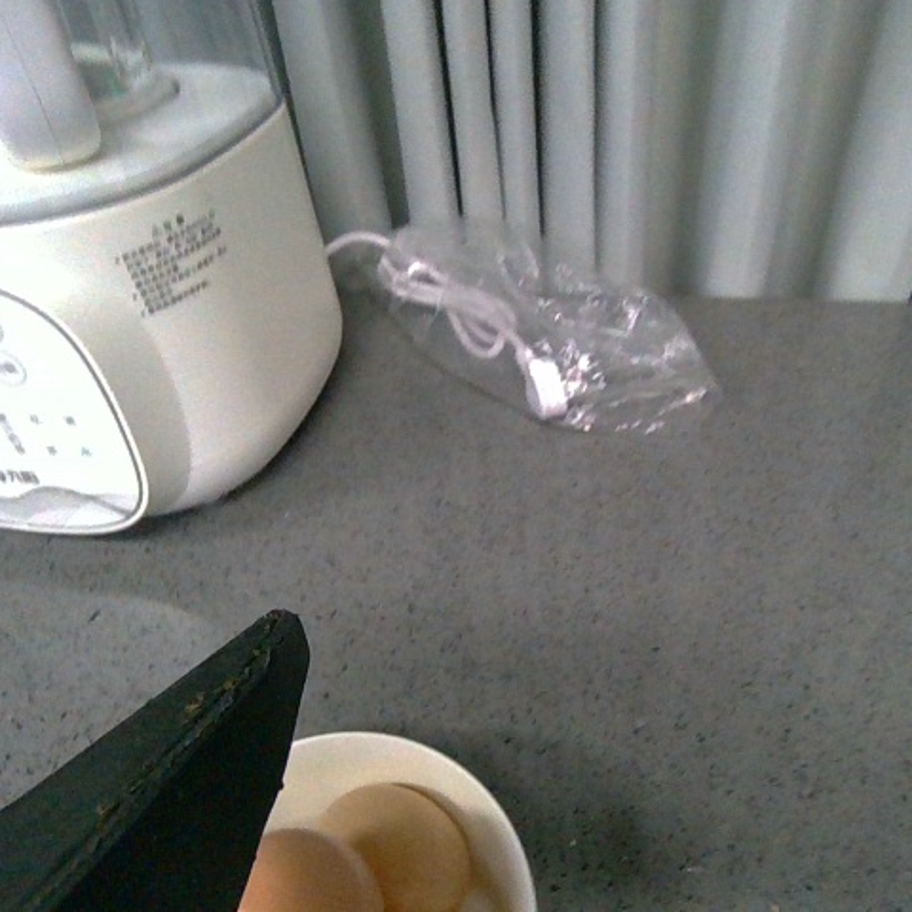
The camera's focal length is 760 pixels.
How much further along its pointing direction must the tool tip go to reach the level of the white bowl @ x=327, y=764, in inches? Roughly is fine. 3 inches.
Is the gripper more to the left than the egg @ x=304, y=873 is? No.
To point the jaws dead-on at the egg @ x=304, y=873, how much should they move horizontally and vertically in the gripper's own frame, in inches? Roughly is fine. 2 inches to the left, then 4 inches down.
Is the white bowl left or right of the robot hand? Left.
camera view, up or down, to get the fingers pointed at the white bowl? Down.
